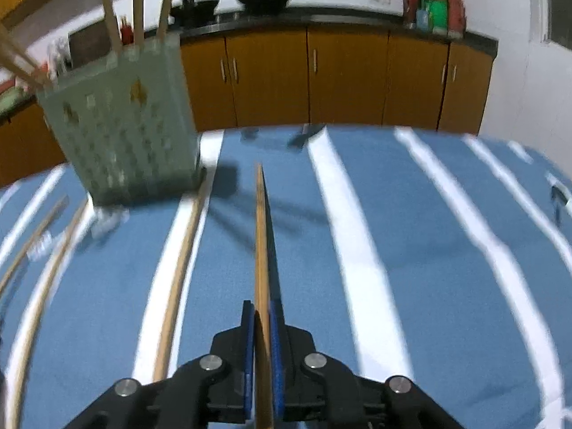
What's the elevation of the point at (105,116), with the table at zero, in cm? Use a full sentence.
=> Relative to the table, the height of the point at (105,116) is 9.7 cm.
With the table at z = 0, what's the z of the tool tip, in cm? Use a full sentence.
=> To bring its tips level with the table, the hand must descend 3.0 cm.
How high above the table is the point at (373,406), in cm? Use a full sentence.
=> Relative to the table, the height of the point at (373,406) is 7.3 cm.
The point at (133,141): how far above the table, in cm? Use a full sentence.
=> Measured up from the table, the point at (133,141) is at 6.6 cm.
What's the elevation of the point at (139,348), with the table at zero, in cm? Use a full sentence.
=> Measured up from the table, the point at (139,348) is at 0.0 cm.
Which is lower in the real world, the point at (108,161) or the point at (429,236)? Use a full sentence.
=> The one that's lower is the point at (429,236).
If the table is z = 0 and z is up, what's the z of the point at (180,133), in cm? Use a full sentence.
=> The point at (180,133) is 6.4 cm above the table.
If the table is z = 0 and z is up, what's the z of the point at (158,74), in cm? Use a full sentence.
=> Measured up from the table, the point at (158,74) is at 12.0 cm.
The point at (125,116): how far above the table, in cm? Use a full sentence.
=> Relative to the table, the height of the point at (125,116) is 9.2 cm.
